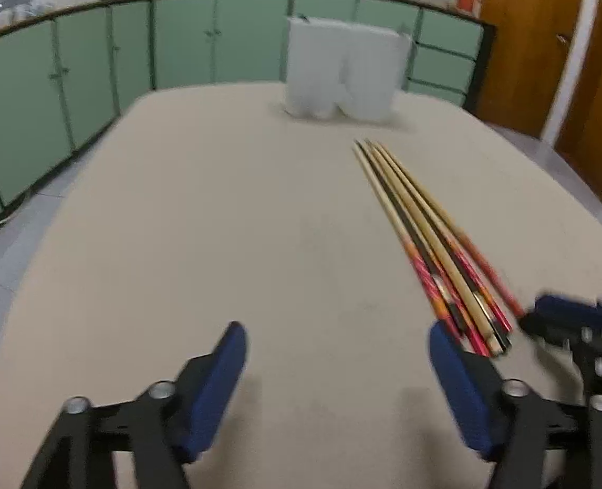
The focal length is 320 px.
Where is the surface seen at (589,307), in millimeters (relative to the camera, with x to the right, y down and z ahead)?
(171, 40, 132)

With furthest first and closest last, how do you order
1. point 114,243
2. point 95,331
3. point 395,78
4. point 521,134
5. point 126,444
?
point 521,134 → point 395,78 → point 114,243 → point 95,331 → point 126,444

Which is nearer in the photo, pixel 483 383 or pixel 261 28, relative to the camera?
pixel 483 383

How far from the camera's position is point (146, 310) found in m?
0.16

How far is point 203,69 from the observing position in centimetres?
179.1

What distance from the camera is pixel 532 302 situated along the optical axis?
6.91 inches

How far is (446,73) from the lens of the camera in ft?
5.13

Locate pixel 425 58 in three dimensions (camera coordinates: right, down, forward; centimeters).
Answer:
(69.1, -108.1, 153.7)

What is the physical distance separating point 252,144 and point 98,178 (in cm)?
15.8

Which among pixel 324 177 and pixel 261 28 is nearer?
pixel 324 177

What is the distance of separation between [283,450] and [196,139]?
0.30m

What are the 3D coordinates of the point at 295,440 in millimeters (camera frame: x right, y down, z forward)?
(-4, 81, 117)

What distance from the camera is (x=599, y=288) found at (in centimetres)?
18.4

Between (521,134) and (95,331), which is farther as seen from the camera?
(521,134)

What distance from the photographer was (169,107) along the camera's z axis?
0.39 meters

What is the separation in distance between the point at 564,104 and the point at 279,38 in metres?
2.27

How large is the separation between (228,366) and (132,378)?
0.07m

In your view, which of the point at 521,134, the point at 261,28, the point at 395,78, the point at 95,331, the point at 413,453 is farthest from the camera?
the point at 521,134

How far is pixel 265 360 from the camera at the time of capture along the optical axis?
0.14m

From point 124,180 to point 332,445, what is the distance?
259 millimetres

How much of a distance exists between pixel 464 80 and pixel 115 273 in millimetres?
2017

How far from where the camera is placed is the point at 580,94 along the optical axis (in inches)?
63.91

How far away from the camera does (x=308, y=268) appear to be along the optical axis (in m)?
0.19
